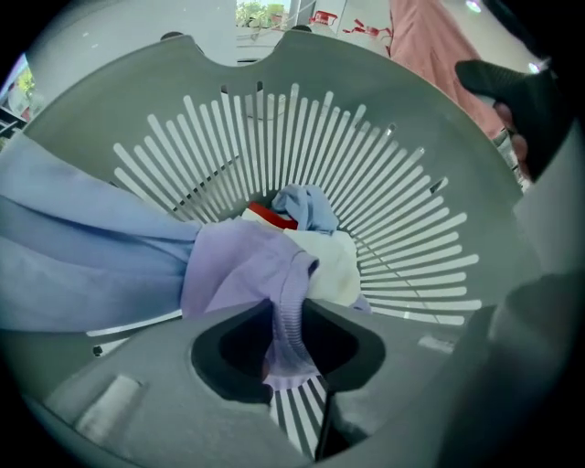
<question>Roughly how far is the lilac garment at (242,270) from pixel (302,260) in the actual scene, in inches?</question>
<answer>2.3 in</answer>
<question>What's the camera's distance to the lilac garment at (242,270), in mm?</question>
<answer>127 mm</answer>
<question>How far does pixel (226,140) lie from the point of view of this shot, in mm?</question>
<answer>150 mm</answer>
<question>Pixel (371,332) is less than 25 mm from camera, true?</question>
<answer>no</answer>
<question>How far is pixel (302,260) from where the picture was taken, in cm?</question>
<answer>11.8 cm</answer>
